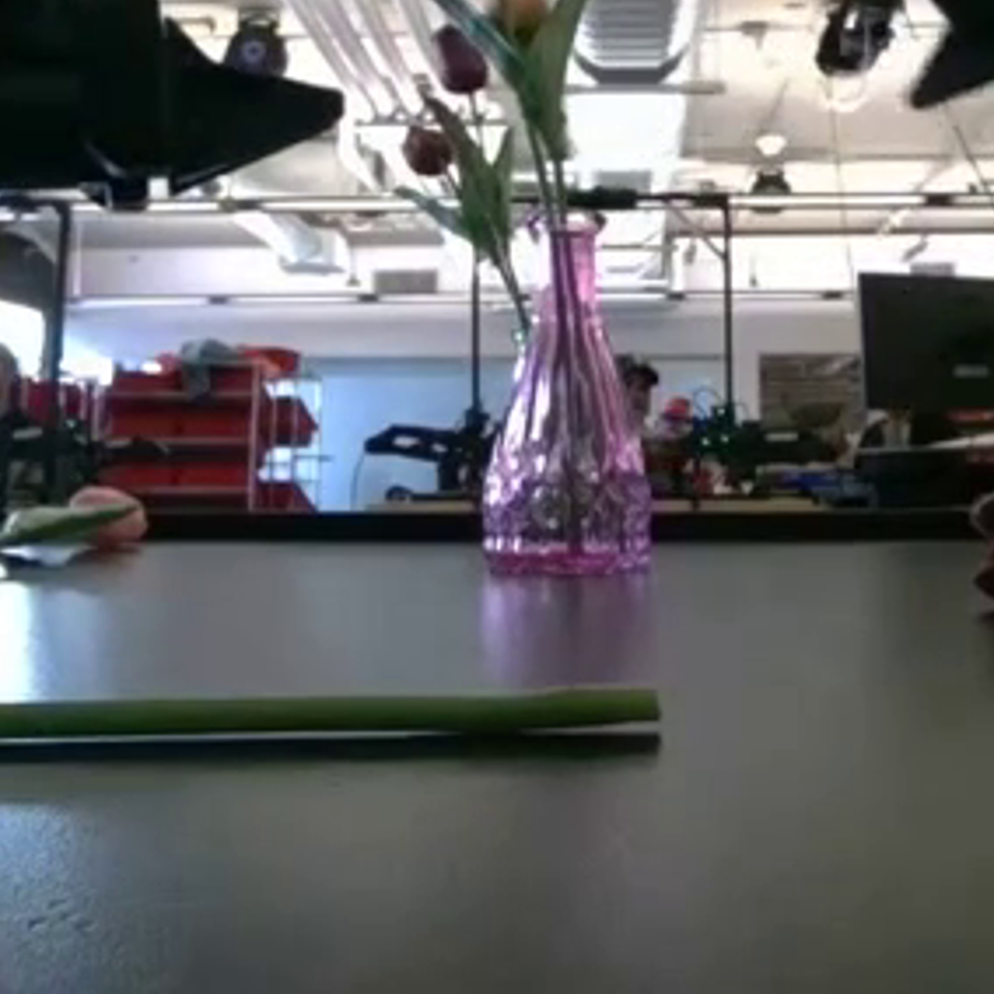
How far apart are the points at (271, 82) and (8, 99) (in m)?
0.094
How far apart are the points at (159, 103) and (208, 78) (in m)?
0.069
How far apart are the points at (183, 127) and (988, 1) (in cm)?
35.1
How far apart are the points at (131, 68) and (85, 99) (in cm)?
1.8
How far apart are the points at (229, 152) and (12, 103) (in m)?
0.076
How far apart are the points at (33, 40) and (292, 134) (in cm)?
9.7
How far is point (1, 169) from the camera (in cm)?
42.2
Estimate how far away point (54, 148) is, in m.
0.423
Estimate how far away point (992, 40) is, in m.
0.527
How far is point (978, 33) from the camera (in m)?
0.521
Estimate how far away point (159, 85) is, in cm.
37.1
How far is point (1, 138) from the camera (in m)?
0.415
